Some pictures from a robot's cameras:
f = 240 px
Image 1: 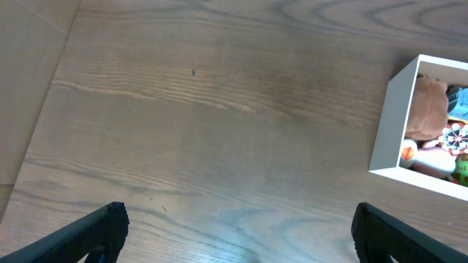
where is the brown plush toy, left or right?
right
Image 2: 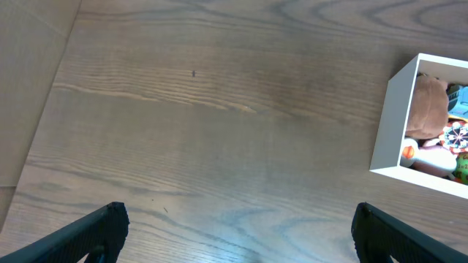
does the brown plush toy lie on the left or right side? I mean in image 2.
right
